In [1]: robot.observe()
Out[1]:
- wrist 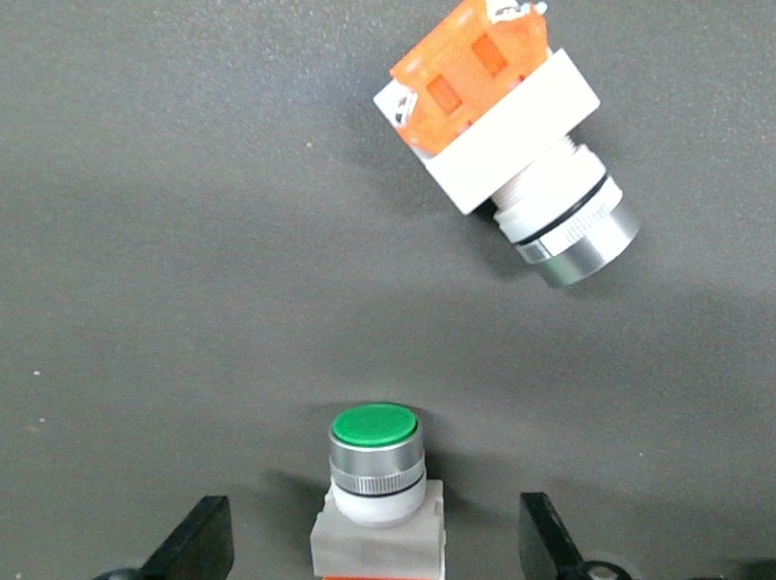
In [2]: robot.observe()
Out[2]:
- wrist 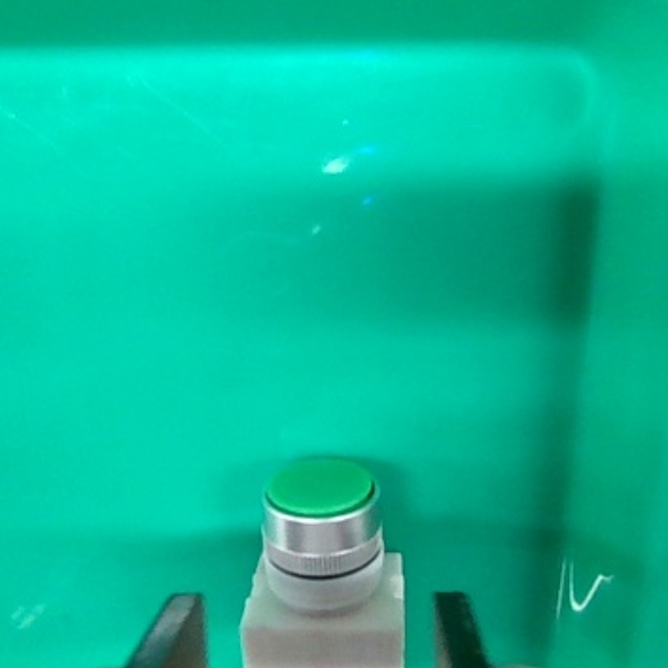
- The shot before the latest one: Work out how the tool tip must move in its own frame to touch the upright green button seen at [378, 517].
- Right by 0 cm; up by 1 cm; back by 2 cm.
